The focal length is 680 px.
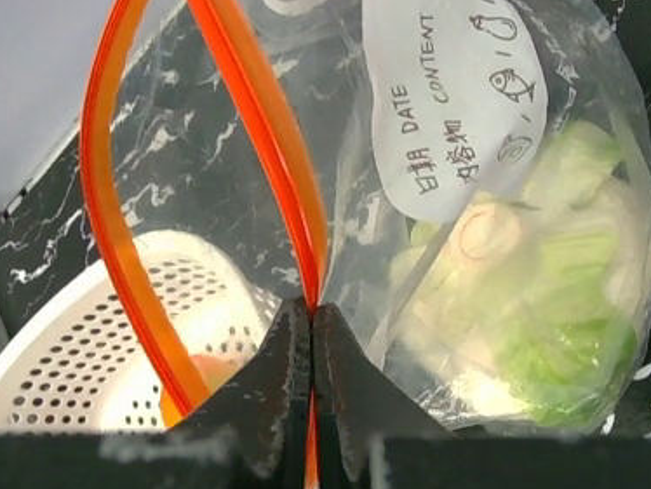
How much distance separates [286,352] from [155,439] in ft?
0.251

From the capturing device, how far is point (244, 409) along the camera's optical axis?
8.8cm

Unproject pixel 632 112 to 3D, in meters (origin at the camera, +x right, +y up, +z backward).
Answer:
(0.142, 0.061, -0.314)

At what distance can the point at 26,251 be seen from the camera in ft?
1.856

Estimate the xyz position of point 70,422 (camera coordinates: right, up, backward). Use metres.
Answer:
(-0.173, -0.120, -0.463)

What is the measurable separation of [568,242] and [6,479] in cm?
23.6

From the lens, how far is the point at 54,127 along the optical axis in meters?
0.612

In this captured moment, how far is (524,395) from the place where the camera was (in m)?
0.247

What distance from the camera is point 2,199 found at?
0.654 metres

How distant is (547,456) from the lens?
3.4 cm

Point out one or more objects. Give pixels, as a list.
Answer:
- white label (453, 79)

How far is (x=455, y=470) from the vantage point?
3.3cm

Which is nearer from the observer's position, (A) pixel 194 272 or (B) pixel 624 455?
(B) pixel 624 455

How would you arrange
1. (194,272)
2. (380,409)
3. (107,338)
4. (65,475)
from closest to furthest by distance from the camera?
(65,475)
(380,409)
(194,272)
(107,338)

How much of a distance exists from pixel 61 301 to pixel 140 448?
394 mm

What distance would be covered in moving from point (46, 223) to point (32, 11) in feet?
0.551

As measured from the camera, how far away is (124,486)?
33mm

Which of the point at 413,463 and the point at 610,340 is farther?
the point at 610,340
